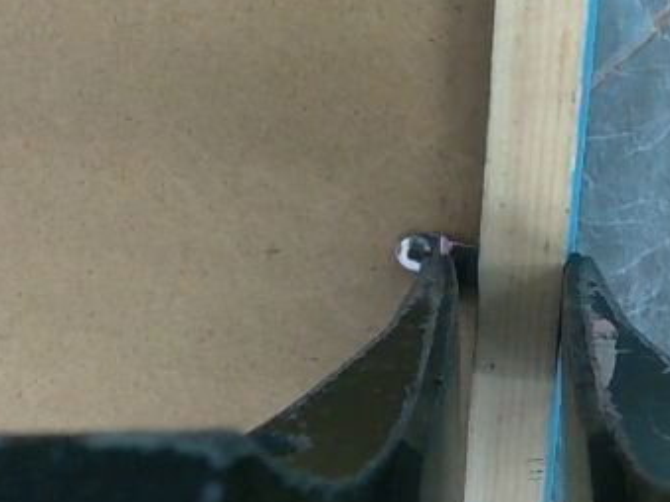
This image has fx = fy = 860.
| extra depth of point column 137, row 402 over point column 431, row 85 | 3.9 cm |
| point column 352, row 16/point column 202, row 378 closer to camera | Point column 352, row 16 |
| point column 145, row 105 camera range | 15.9 cm |
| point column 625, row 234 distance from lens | 14.8 cm |
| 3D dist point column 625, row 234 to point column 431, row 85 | 4.4 cm |
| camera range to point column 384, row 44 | 14.1 cm |
